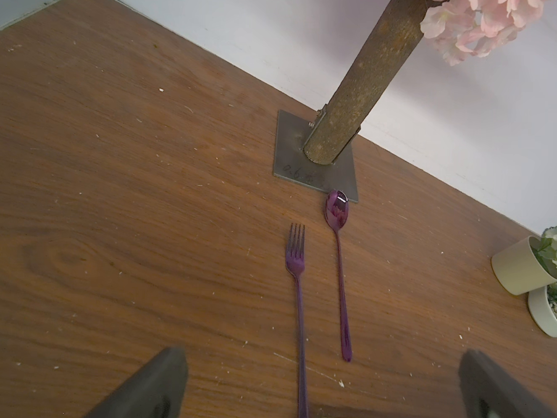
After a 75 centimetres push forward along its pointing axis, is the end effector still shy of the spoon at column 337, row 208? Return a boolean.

false

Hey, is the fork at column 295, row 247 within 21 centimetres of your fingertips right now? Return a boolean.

false

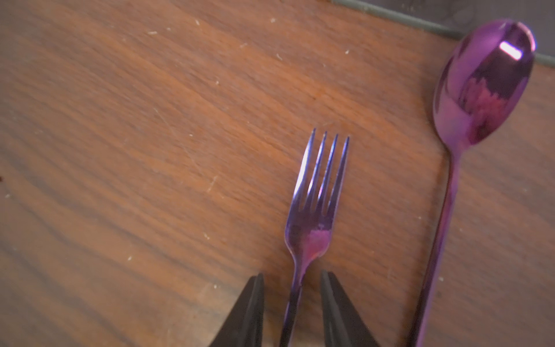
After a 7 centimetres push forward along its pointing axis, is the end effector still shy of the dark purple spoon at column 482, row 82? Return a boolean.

false

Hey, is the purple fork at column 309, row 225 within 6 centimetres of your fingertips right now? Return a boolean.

true

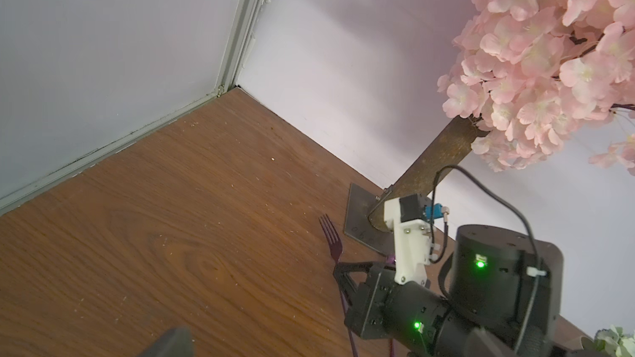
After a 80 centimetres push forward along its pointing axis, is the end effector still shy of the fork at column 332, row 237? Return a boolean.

false

